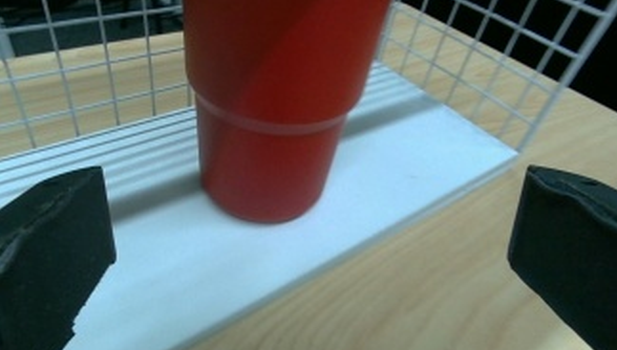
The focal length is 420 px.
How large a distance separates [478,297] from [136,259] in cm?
18.7

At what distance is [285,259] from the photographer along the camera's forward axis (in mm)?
217

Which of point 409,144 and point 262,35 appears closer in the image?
point 262,35

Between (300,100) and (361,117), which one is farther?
(361,117)

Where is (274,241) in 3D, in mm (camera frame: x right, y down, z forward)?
(-19, 36, 224)

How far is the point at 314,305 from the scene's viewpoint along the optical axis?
0.214 metres

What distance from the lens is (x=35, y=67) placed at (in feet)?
1.084

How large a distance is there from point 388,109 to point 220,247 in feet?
0.648

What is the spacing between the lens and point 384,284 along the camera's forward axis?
232mm

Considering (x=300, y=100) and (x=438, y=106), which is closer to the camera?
(x=300, y=100)

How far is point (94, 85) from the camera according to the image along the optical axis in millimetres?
326

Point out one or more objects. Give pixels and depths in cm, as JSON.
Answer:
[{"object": "red cup", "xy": [281, 77], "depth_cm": 16.3}]

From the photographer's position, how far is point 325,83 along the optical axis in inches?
6.66

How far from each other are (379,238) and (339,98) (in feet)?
0.343

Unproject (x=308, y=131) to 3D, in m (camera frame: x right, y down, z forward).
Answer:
(0.000, -0.019, 0.184)

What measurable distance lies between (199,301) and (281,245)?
5.3cm

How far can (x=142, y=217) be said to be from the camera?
22.0 centimetres

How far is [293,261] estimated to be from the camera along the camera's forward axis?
217 mm
